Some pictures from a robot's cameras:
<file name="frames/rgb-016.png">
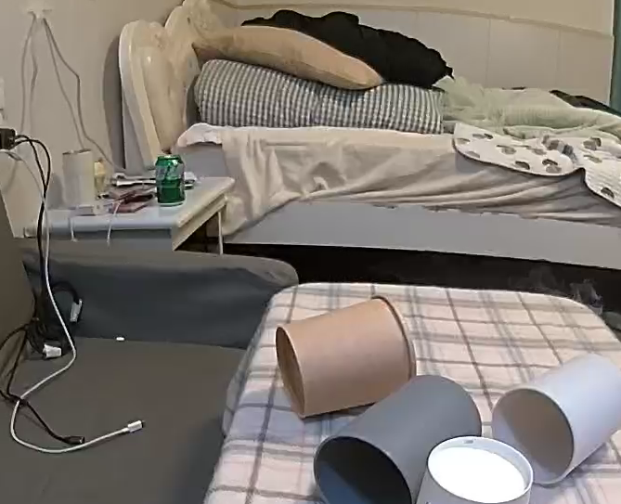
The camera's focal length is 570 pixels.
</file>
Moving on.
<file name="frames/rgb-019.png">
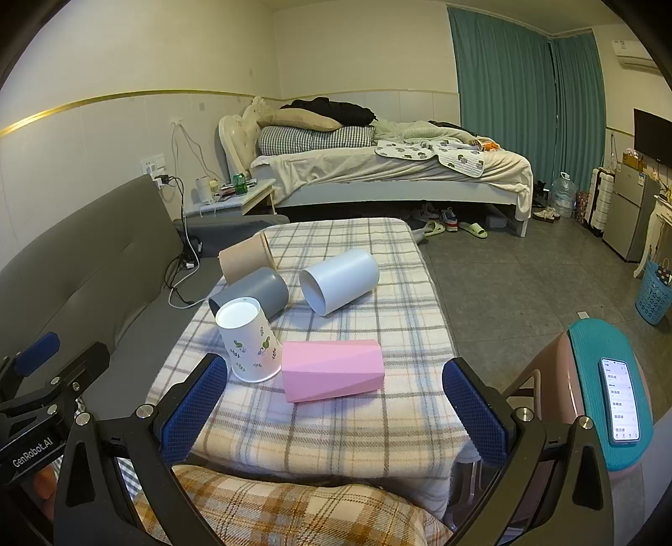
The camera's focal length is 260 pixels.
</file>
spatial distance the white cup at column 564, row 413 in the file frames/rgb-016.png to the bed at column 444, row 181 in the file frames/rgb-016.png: 1.38 m
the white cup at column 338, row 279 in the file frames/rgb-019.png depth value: 0.34 m
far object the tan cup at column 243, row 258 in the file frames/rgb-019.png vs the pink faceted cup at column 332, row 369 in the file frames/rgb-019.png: the tan cup
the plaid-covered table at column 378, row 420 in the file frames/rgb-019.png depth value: 0.23 m
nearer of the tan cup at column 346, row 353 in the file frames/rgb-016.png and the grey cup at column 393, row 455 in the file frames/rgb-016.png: the grey cup
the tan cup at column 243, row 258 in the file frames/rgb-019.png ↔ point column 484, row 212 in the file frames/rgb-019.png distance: 2.01 m
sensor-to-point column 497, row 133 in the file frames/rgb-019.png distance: 2.34 m
